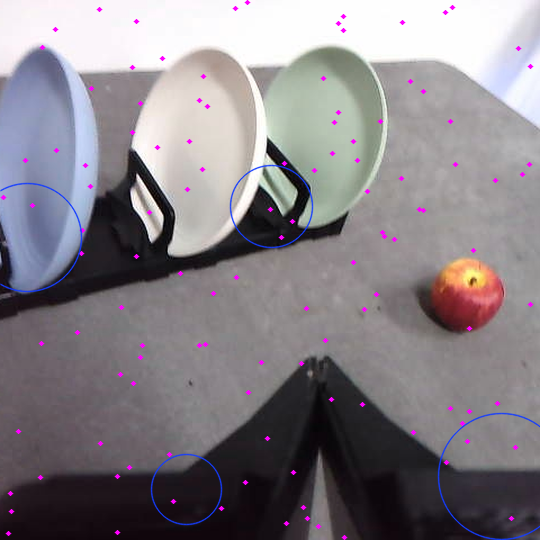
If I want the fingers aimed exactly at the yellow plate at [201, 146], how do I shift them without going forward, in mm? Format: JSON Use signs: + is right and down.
{"right_mm": -121, "down_mm": -7}

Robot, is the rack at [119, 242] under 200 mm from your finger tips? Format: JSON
{"answer": false}

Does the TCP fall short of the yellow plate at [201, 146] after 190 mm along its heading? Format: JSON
{"answer": true}

